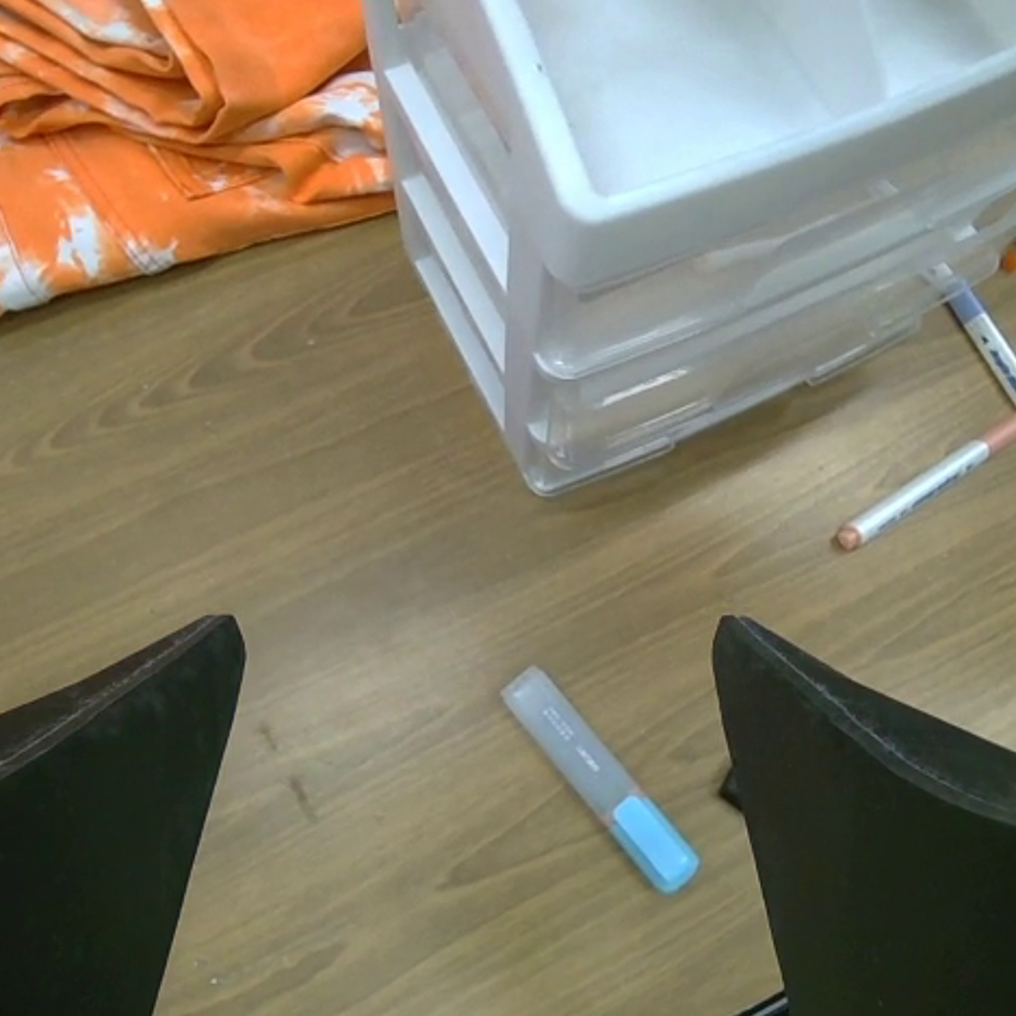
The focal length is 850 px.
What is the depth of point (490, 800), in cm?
39.6
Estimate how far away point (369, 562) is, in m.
0.426
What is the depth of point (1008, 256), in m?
0.472
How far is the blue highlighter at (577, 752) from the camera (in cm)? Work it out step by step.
Real span: about 11.7 cm
Edge pixels: (516, 679), (685, 882)
Span in the image = sqrt((685 - 516)^2 + (882 - 679)^2) = 264 px
Depth = focal length * real span / span in the image = 850 * 11.7 / 264 = 37.7 cm
